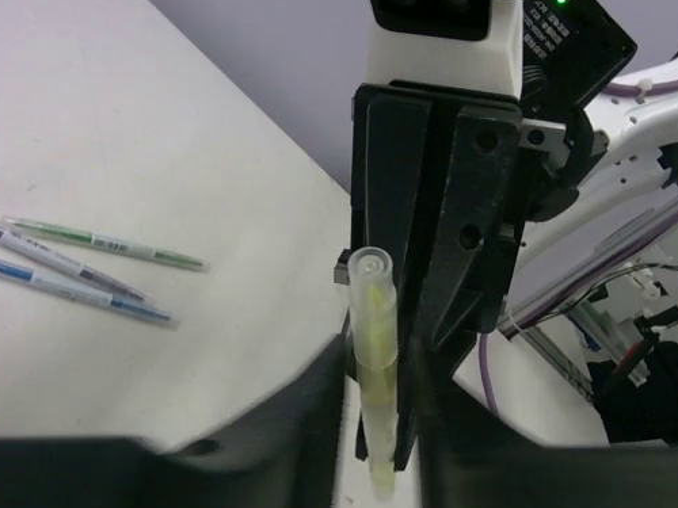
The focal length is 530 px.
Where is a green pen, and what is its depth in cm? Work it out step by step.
Location: (34, 229)
Endpoints: (5, 222), (208, 265)
Apparent span = √((208 − 5)² + (265 − 222)²) = 208 px
Actual span ≈ 14.8 cm
Depth = focal length × actual span / apparent span = 530 × 14.8 / 208 = 37.7 cm
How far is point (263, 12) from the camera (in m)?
0.704
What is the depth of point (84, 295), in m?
0.342
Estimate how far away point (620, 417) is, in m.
1.101
